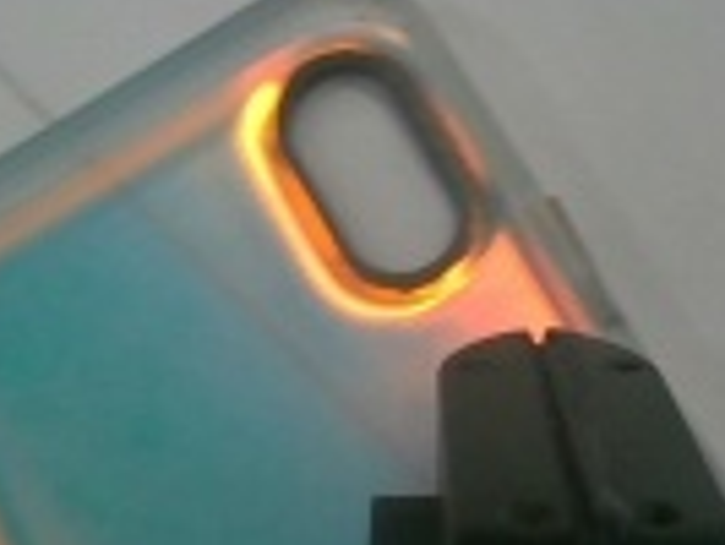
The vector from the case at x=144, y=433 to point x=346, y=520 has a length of 0.025m.
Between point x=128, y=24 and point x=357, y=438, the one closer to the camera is point x=357, y=438.
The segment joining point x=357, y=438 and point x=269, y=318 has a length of 0.017m.
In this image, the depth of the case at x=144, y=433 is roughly 0.129m.
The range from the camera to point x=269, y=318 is 0.131m.
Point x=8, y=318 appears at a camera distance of 0.137m.
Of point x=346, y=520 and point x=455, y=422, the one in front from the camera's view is point x=455, y=422.
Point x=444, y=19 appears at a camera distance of 0.139m.
